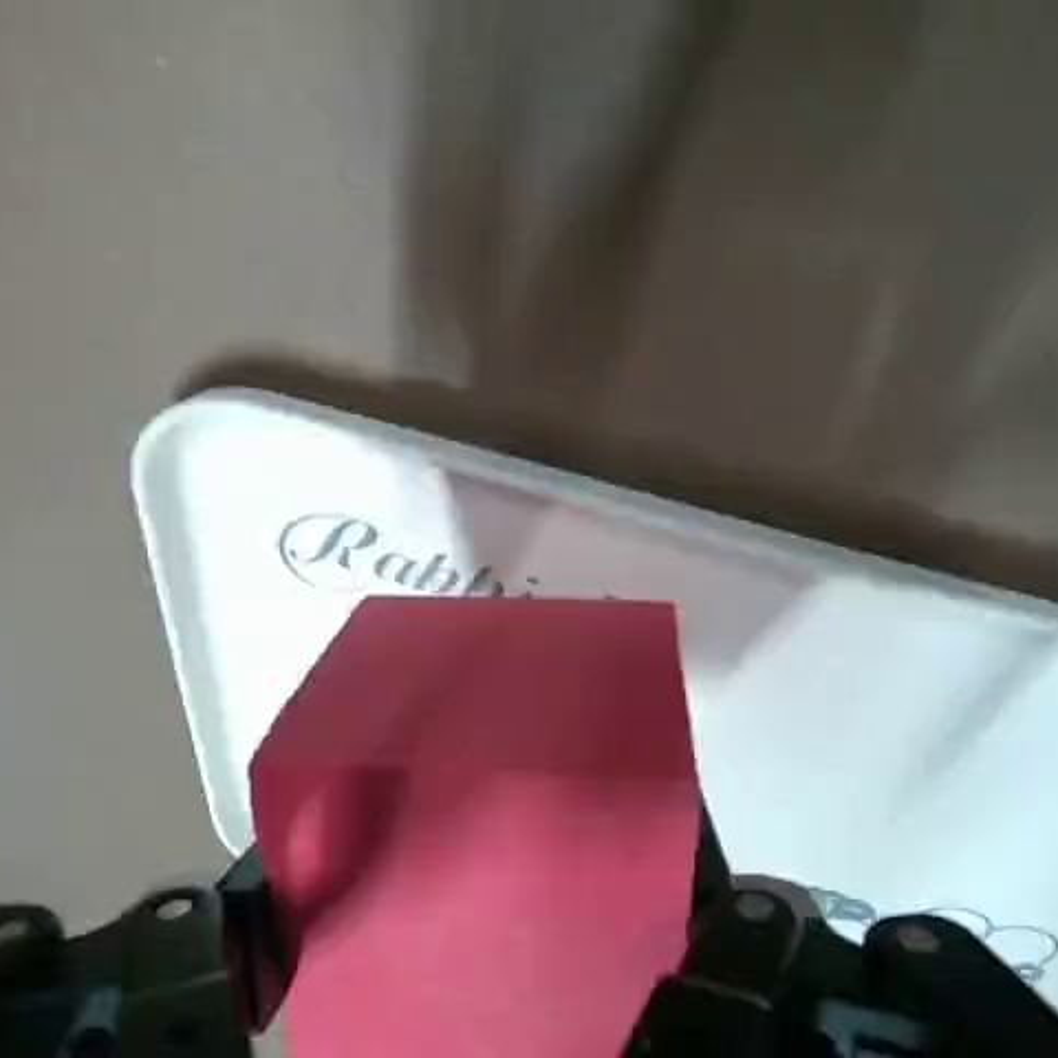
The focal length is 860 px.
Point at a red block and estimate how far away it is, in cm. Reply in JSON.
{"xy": [488, 803], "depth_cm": 11.3}
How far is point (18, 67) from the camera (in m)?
0.147
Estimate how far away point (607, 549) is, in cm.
18.4
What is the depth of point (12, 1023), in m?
0.093
